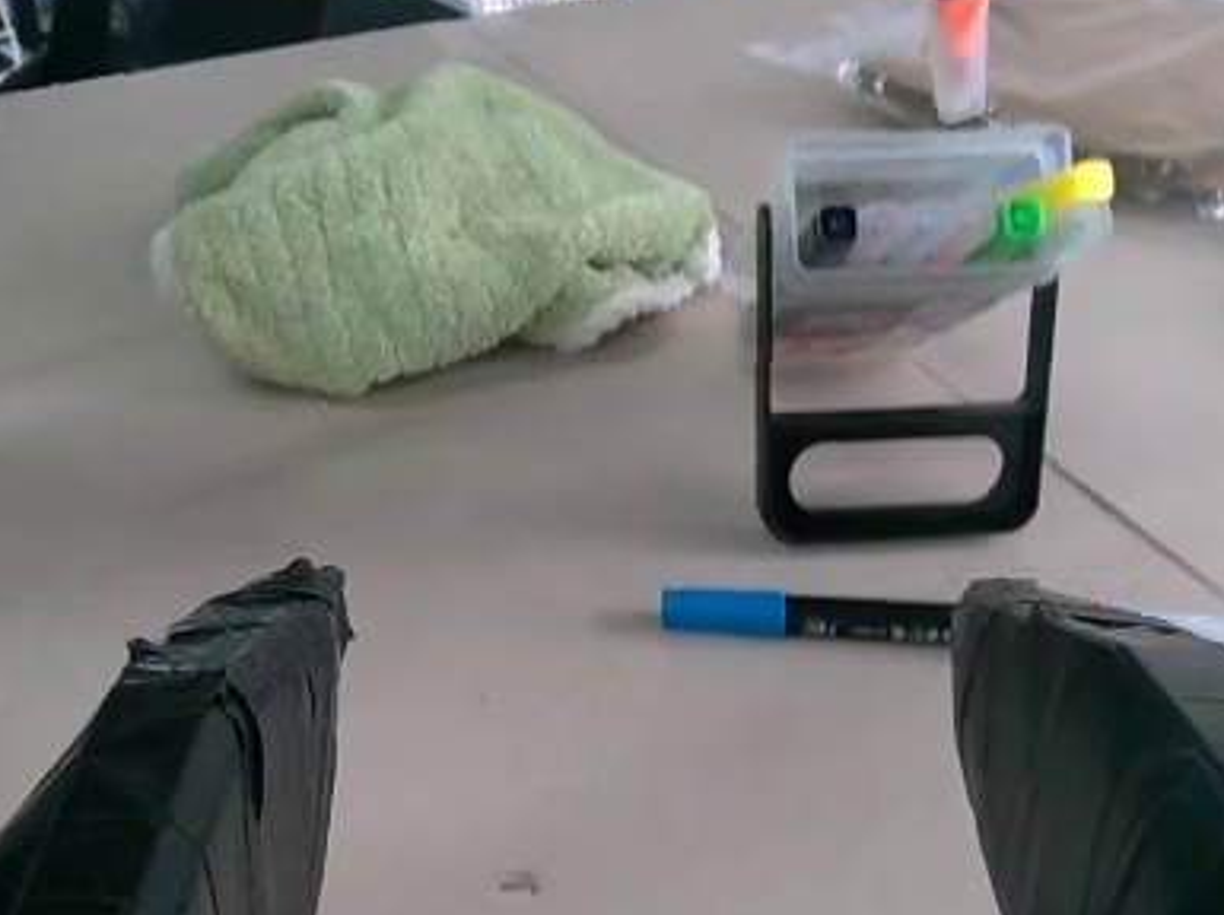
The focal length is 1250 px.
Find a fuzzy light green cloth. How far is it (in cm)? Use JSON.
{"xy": [418, 220], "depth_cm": 39.9}
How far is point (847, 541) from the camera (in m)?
0.327
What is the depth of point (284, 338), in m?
0.390
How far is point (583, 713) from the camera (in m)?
0.286
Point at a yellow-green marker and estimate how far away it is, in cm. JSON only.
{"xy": [1041, 208], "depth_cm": 27.5}
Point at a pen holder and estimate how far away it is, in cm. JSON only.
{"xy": [904, 246], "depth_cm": 28.9}
